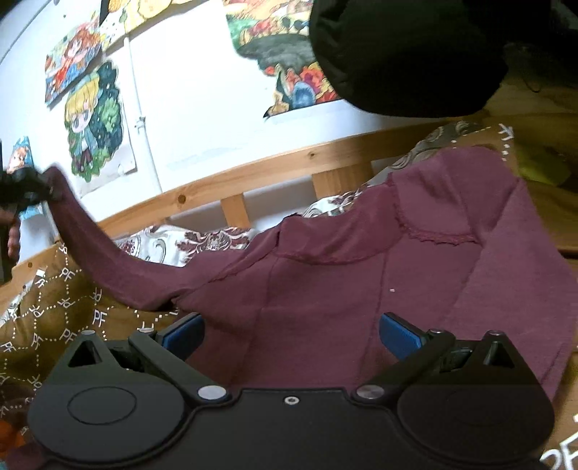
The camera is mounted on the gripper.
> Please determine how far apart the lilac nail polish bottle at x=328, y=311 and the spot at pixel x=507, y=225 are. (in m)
Can't see any lilac nail polish bottle.
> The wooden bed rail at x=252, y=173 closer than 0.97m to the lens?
Yes.
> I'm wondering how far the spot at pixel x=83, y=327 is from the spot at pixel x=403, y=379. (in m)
0.470
